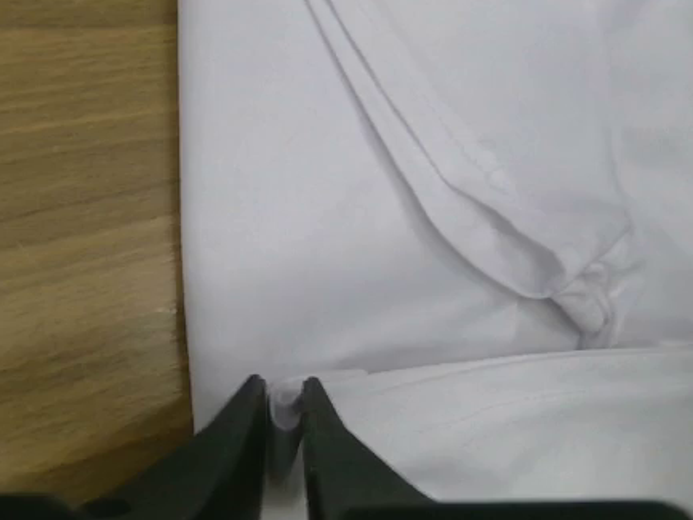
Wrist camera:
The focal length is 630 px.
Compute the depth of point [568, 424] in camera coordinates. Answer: ~205 mm.
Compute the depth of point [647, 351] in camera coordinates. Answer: ~219 mm.
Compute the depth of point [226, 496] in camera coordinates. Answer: ~83 mm.
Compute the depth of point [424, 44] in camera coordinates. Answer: ~214 mm.
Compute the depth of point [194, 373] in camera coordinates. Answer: ~163 mm.
